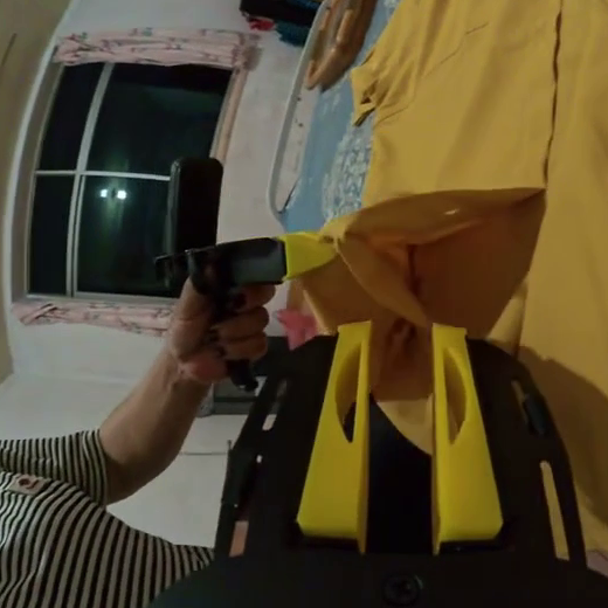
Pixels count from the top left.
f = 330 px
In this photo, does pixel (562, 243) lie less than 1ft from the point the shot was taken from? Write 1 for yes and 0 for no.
1
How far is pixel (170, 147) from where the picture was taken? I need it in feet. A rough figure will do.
13ft
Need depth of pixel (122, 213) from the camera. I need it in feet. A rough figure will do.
14ft
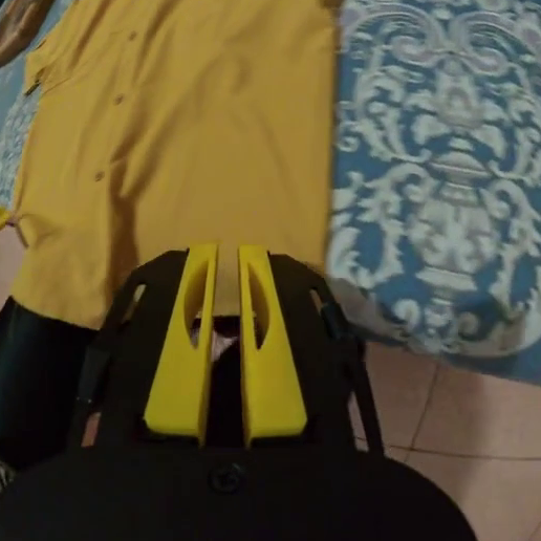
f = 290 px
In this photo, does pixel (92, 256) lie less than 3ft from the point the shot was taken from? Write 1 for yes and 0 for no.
1
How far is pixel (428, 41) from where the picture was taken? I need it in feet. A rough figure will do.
1ft
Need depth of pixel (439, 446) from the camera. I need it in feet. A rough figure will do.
3ft
